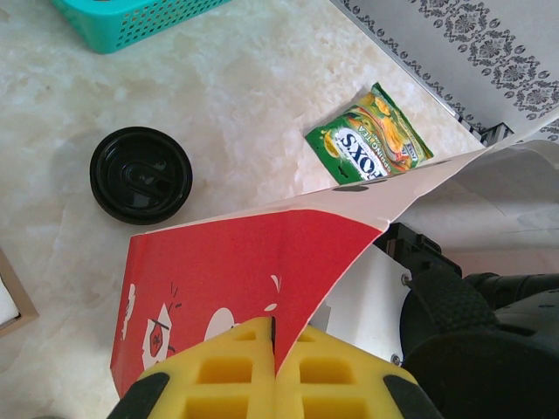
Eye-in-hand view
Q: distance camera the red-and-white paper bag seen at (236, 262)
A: roughly 4.5 inches
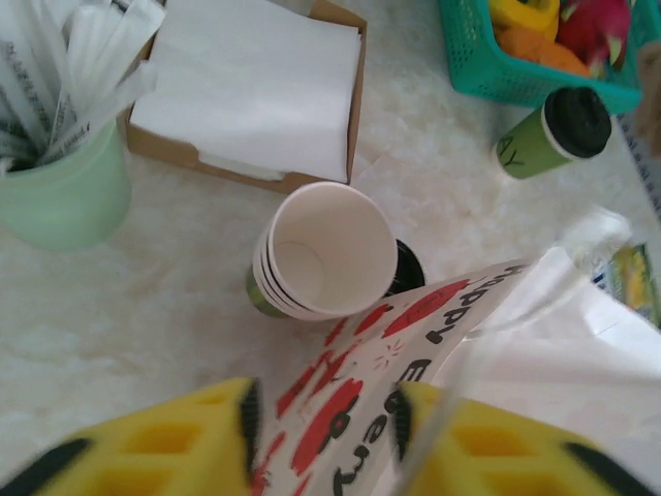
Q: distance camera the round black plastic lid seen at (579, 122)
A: roughly 17.5 inches
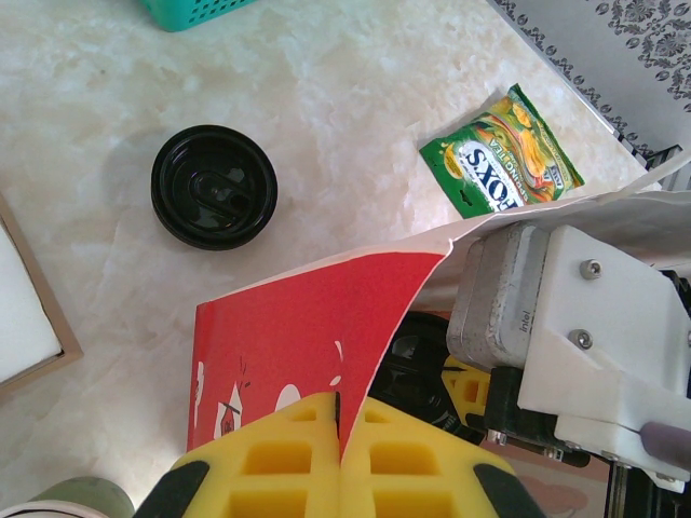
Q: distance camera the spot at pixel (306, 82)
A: roughly 15.7 inches
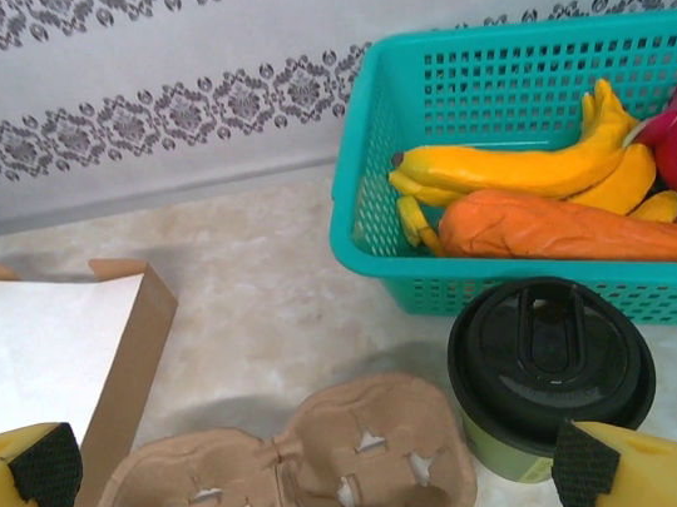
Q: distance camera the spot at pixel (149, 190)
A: roughly 21.3 inches
